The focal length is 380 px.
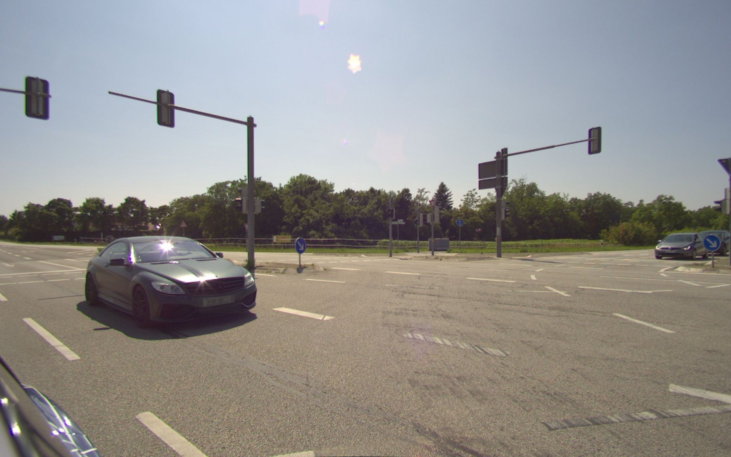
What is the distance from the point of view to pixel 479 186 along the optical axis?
24.5 m

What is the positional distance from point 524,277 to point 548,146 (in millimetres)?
12938

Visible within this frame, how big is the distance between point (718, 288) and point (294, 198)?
70457 millimetres

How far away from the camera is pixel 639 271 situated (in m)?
13.5

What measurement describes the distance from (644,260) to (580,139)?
22.5 feet

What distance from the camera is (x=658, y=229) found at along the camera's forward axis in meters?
58.1

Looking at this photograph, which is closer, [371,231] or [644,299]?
[644,299]

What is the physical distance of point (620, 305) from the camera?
23.2ft

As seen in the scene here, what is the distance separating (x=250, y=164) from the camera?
53.7ft

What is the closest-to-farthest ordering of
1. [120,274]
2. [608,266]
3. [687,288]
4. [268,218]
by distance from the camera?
[120,274]
[687,288]
[608,266]
[268,218]

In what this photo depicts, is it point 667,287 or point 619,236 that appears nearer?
point 667,287

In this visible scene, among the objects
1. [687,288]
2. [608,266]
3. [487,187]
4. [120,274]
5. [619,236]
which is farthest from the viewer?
[619,236]

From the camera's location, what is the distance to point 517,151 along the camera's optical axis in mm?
22338

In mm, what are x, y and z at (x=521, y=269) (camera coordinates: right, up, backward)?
(6100, -1556, -14313)

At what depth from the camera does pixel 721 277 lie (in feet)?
37.0

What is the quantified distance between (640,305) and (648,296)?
141cm

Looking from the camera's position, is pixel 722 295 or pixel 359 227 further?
pixel 359 227

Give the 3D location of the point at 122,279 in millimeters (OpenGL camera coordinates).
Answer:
(-4221, -898, -6761)

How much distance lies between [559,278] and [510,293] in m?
3.40

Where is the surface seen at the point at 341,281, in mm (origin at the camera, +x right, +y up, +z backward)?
(-532, -1535, -11124)

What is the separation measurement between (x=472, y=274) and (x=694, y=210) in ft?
212

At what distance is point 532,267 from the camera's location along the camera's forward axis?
1558 centimetres

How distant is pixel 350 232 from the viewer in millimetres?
72987
